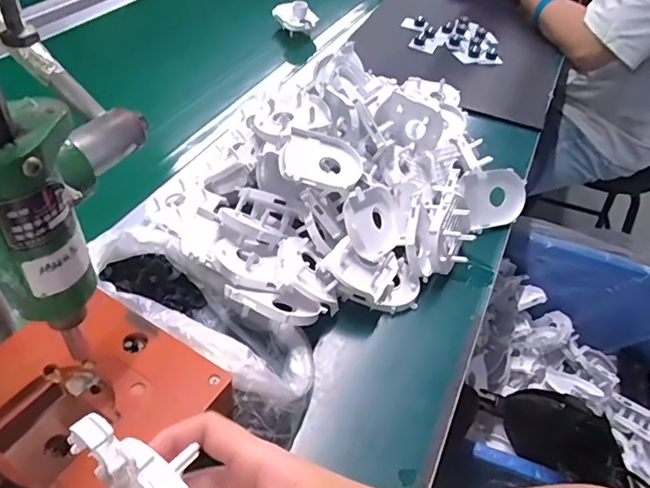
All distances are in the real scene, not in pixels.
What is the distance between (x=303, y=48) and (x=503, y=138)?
396 mm

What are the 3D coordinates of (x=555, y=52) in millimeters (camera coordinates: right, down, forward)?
(424, -352, 941)

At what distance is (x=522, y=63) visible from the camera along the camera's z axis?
2.944 feet

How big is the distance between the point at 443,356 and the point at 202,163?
12.94 inches

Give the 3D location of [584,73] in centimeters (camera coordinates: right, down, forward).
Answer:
(51.3, -33.7, 100.9)

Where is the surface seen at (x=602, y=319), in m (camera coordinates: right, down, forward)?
(0.457, 0.124, 0.841)

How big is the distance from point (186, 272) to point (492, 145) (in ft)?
1.72

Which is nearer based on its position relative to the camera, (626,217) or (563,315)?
(563,315)

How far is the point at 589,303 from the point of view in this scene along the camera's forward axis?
0.83 m

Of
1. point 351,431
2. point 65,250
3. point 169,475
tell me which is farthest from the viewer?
point 351,431

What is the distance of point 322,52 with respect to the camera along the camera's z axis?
0.95 m

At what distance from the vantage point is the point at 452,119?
662mm

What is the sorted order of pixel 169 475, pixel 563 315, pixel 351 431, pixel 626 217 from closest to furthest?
pixel 169 475, pixel 351 431, pixel 563 315, pixel 626 217

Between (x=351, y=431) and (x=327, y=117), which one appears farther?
(x=327, y=117)

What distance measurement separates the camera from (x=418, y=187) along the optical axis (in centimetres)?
57.6

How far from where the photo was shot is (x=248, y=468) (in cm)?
25.0

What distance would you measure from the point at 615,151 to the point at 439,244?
778 mm

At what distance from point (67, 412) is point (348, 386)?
0.22 m

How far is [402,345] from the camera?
471 mm

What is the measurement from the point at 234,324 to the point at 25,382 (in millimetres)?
169

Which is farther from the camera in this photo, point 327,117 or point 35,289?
point 327,117

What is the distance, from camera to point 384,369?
0.45 metres

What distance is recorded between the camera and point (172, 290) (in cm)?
47.8
